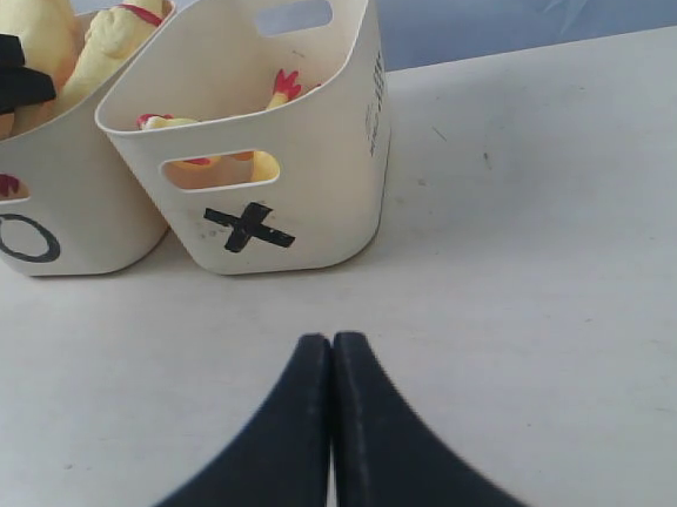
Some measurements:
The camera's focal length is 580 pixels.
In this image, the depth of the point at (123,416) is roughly 14.9 in.
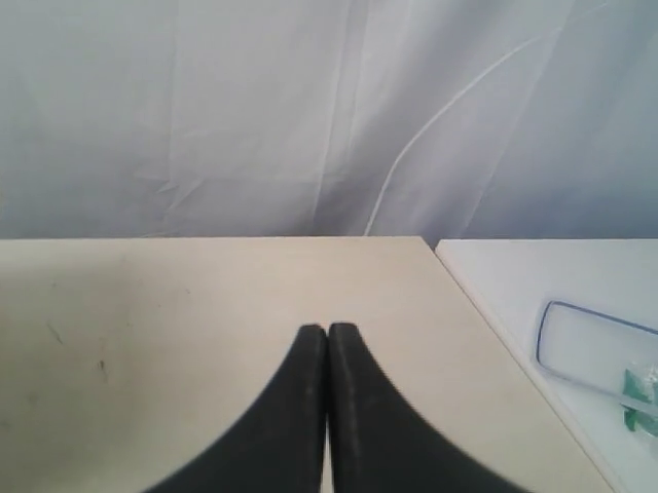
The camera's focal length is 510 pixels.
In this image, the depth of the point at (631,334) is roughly 25.7 in.
